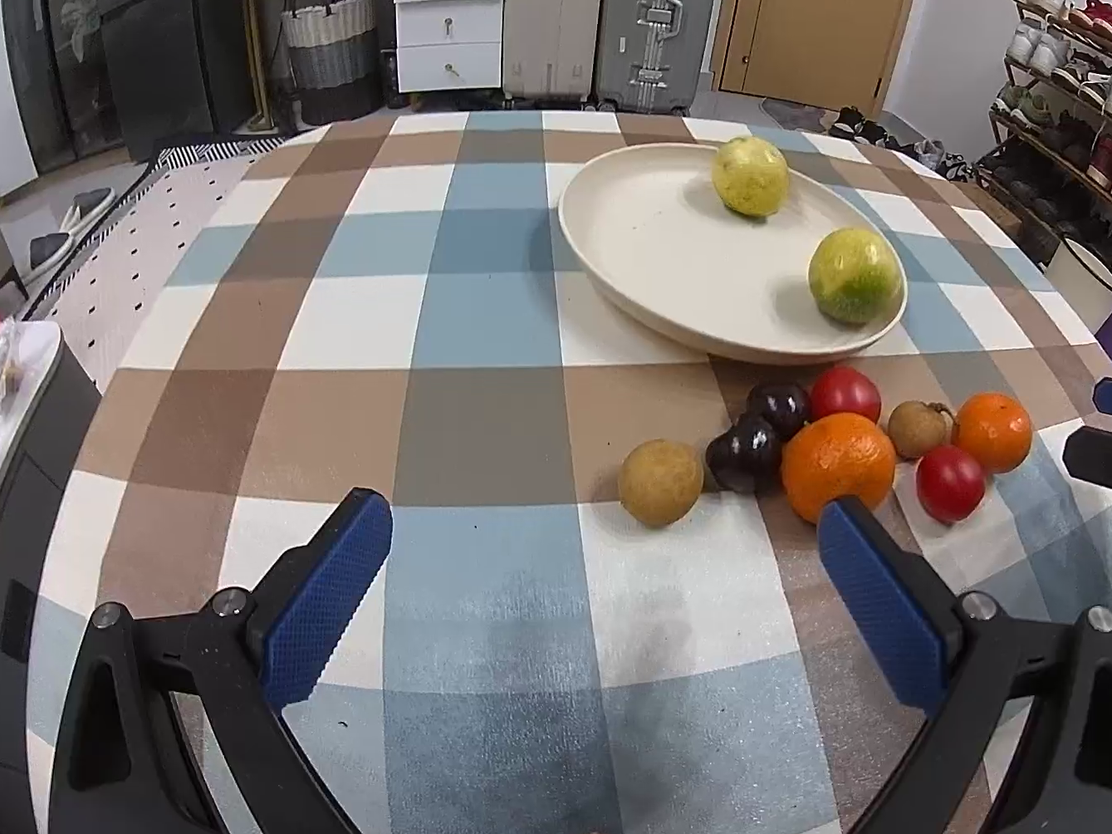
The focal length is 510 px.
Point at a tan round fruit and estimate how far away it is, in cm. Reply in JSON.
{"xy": [660, 478], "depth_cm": 19.9}
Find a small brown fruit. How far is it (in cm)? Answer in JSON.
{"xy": [918, 426], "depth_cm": 23.5}
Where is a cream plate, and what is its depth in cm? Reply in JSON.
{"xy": [716, 280], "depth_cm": 34.0}
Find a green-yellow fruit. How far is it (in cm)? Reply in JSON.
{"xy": [748, 164], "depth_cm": 37.1}
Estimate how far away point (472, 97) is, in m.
1.890
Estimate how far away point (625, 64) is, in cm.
176.5
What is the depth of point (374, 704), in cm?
14.6
